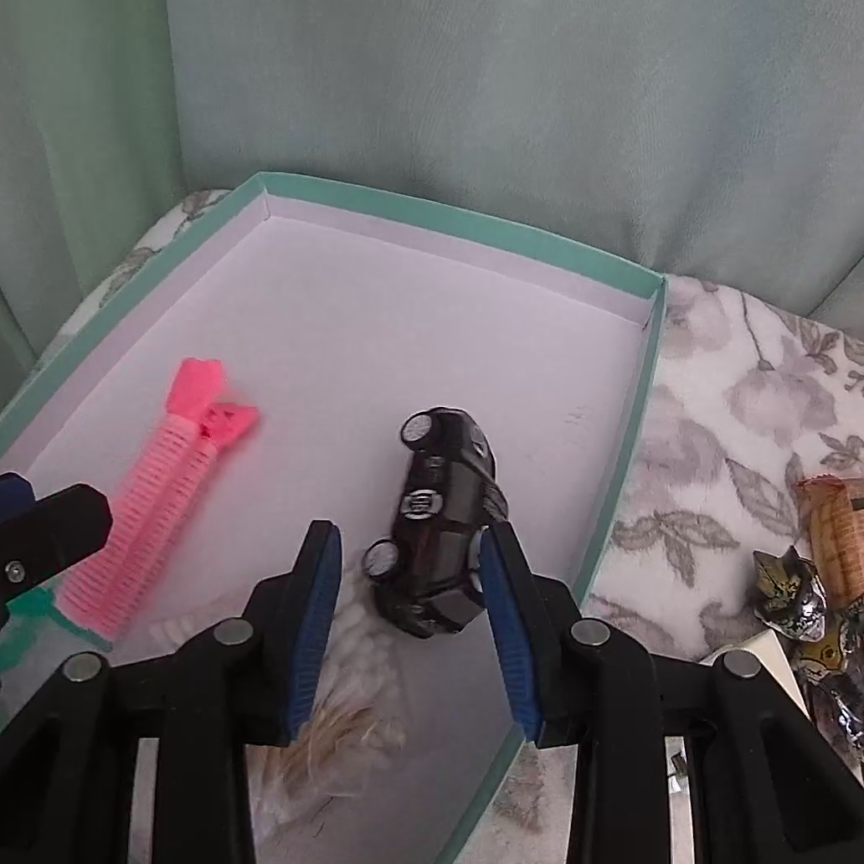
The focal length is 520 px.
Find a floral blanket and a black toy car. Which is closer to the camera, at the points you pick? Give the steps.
Floral blanket: at (765, 397), depth ≈ 19.9 cm
Black toy car: at (421, 571), depth ≈ 13.1 cm
Depths: 13.1 < 19.9
Answer: black toy car
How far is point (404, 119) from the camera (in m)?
0.223
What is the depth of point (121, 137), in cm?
24.1
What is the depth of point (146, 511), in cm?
15.5
